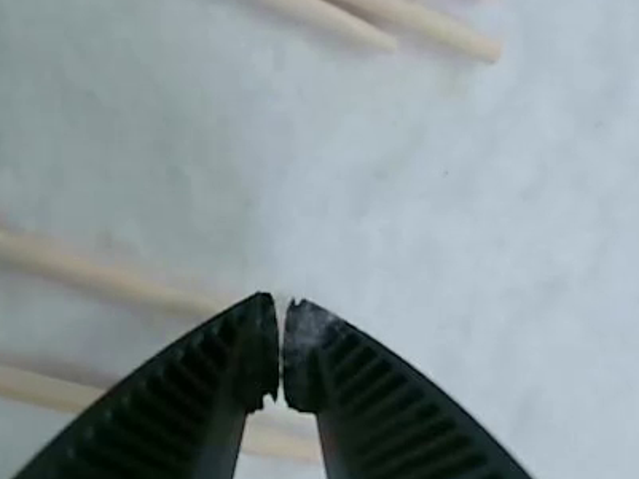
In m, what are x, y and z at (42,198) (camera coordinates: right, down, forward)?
(-0.055, -0.008, 0.144)

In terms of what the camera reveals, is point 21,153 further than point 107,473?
Yes

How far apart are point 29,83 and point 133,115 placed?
20mm

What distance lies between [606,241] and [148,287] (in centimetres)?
10.2

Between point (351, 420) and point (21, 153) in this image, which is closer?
point (351, 420)

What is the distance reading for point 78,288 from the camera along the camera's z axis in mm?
147

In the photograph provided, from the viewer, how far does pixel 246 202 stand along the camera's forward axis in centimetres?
15.1

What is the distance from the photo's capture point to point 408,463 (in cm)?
9.5

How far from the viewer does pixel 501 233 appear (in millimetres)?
161

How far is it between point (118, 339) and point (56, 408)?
0.062 ft

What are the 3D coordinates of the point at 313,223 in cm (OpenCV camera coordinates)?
(-0.1, -0.3, 15.4)

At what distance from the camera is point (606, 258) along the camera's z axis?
166mm

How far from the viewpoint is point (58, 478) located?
0.299 ft

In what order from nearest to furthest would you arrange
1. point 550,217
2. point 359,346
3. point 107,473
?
point 107,473 → point 359,346 → point 550,217

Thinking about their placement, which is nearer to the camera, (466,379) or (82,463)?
(82,463)

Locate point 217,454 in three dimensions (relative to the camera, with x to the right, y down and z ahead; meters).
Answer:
(-0.015, 0.031, 0.104)

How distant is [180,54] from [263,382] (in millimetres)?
68

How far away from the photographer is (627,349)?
6.70 inches

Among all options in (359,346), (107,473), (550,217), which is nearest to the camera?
(107,473)

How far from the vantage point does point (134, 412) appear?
104mm

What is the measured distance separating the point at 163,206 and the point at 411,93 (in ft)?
0.189

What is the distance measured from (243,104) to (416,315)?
2.35 inches

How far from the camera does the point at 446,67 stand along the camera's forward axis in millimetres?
155
